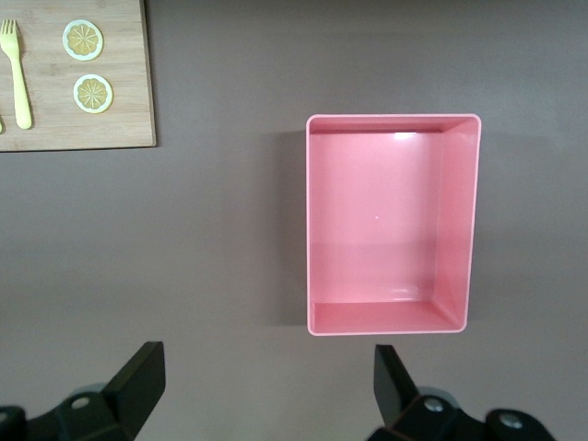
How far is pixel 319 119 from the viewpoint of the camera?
497 mm

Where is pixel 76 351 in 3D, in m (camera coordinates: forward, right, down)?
(0.643, -0.394, 0.238)

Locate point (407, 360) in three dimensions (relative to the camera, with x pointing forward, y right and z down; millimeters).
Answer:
(651, 209, 258)

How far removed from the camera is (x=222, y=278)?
0.623 metres

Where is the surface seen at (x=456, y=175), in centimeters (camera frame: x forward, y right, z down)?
(55.2, 25.4, -7.0)

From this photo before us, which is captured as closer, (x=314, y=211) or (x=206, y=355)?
(x=314, y=211)

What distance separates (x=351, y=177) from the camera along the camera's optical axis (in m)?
0.596

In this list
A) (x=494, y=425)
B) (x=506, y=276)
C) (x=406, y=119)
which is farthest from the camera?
(x=506, y=276)

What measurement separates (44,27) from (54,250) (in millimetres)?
358

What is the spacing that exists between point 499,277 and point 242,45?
0.589 metres

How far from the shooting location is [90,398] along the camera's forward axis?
10.5 cm

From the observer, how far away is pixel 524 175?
597mm

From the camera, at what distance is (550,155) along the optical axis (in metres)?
0.592

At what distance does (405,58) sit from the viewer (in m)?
0.566

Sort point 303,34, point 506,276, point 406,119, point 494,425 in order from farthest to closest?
point 506,276, point 303,34, point 406,119, point 494,425

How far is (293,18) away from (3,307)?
0.700 metres

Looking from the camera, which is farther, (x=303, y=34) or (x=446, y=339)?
(x=446, y=339)

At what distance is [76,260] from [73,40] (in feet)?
1.170

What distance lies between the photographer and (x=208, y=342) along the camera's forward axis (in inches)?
25.30

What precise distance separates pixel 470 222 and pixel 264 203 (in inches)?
12.61

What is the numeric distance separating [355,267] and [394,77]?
0.321 meters

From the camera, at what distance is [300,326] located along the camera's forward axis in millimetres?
639
